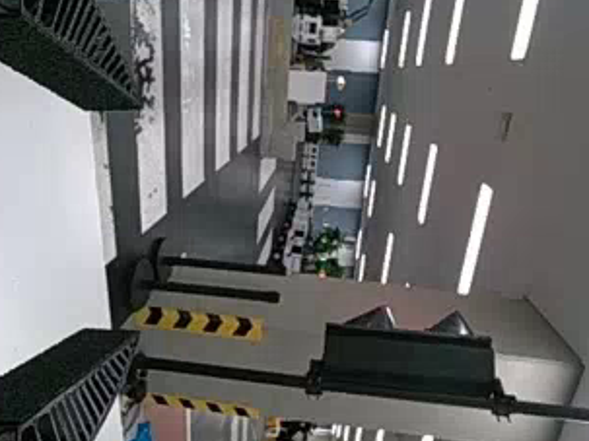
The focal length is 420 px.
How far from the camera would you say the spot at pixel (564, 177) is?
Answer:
Depth: 2.81 m.
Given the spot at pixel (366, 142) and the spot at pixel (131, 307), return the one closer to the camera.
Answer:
Going with the spot at pixel (131, 307).
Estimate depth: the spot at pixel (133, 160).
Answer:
Approximately 2.40 m.
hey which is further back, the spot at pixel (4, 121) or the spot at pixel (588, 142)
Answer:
The spot at pixel (588, 142) is further.
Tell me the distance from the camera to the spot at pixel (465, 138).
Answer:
Close to 4.96 m.
